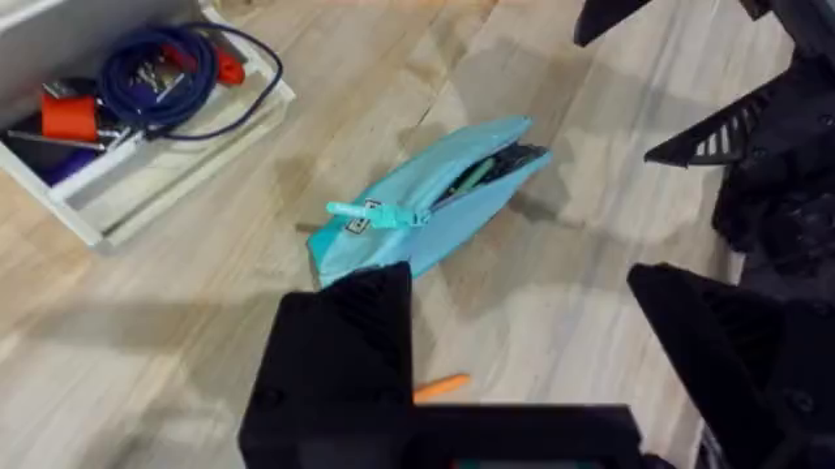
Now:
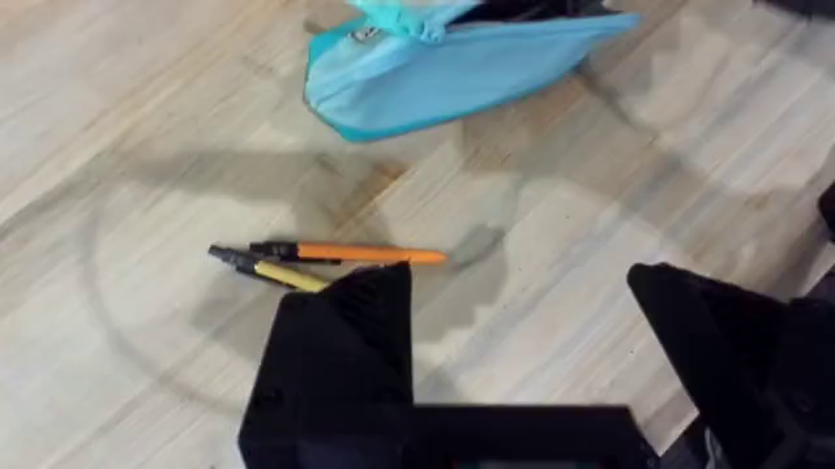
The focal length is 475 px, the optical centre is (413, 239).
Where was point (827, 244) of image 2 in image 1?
[732, 253]
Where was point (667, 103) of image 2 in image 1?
[581, 192]
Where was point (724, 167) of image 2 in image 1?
[639, 224]
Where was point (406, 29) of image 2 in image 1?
[405, 222]
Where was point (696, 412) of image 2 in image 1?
[701, 423]
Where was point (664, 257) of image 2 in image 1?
[627, 310]
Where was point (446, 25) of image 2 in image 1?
[429, 208]
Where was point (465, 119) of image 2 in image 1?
[443, 257]
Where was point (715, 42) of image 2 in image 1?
[595, 137]
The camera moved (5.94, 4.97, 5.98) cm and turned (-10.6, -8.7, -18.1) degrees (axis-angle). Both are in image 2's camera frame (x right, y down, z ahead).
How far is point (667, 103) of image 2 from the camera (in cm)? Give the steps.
Same point in image 1: (581, 192)
Lens distortion: small
Without the rotation = (581, 192) rotated by (10.6, 8.7, 18.1) degrees = (694, 168)
Parallax in y = 168 - 103 = 65 px
Pixels from centre = 168 - 239 = -71 px
Depth = (focal length × move down - pixels from centre × move ahead) / parallax = (475 × 4.97 - (-71) × 5.98) / 65 = (2360.75 - (-424.58)) / 65 = 2785.33 / 65 = 42.9 cm
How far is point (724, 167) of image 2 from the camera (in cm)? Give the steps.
Same point in image 1: (639, 224)
Lens distortion: small
Without the rotation = (639, 224) rotated by (10.6, 8.7, 18.1) degrees = (744, 222)
Parallax in y = 222 - 167 = 55 px
Pixels from centre = 222 - 239 = -17 px
Depth = (focal length × move down - pixels from centre × move ahead) / parallax = (475 × 4.97 - (-17) × 5.98) / 55 = (2360.75 - (-101.66)) / 55 = 2462.41 / 55 = 44.8 cm
